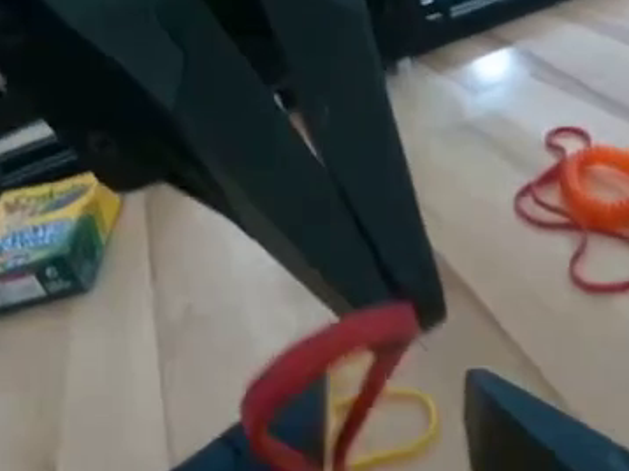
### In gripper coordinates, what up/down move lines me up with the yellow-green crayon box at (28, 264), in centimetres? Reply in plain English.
Move the gripper 3.7 centimeters down.

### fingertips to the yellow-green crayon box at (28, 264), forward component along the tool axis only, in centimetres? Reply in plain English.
Approximately 19.4 centimeters.

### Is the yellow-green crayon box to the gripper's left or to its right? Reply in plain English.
Left, I think.

